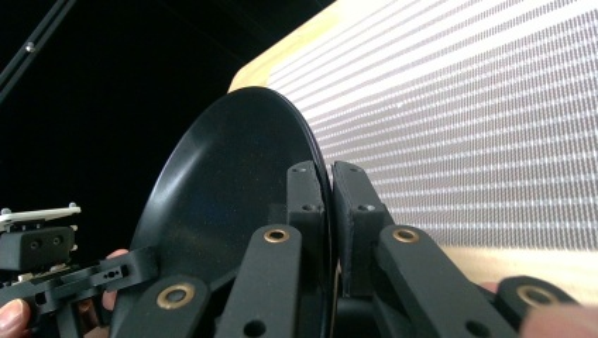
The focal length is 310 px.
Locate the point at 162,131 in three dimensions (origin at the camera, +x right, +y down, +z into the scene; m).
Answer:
(-0.538, -0.147, 1.214)

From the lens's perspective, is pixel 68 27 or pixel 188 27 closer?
pixel 68 27

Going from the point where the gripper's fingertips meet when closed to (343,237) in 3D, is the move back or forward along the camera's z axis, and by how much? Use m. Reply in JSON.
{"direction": "back", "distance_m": 0.032}

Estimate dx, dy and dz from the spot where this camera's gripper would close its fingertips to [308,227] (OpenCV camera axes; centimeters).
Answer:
(-0.6, 0.8, -3.6)

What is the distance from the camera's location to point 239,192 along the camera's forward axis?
0.197m

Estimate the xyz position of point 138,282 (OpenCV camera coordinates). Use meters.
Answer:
(-0.111, 0.080, 0.213)

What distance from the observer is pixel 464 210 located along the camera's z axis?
0.195 m

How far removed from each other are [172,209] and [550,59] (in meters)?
0.282

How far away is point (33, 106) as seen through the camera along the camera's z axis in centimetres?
97.0

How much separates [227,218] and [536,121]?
20.1 cm

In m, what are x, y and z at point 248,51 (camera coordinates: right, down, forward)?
(-0.232, -0.551, 1.436)

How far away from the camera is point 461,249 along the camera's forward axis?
0.186 meters

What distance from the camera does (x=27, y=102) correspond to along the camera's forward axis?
96.2cm

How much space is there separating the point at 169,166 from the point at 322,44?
0.955 ft

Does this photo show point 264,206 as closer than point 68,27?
Yes

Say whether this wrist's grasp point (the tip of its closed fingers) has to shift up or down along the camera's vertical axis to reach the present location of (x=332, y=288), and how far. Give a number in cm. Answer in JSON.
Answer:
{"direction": "down", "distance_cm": 2.6}

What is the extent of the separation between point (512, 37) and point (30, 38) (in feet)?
4.102

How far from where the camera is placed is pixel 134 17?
3.690ft

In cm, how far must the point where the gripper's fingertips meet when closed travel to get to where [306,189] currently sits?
2.7

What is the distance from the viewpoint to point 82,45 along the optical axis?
102.9cm

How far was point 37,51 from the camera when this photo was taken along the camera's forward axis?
0.948 m

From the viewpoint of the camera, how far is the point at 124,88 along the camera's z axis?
1120 mm

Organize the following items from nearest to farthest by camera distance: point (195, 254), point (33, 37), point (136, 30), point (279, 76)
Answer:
point (195, 254), point (279, 76), point (33, 37), point (136, 30)

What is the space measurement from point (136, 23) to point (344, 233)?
4.390 feet

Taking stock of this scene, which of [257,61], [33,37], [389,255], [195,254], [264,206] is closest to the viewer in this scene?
[389,255]

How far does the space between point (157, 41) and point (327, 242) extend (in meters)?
1.331
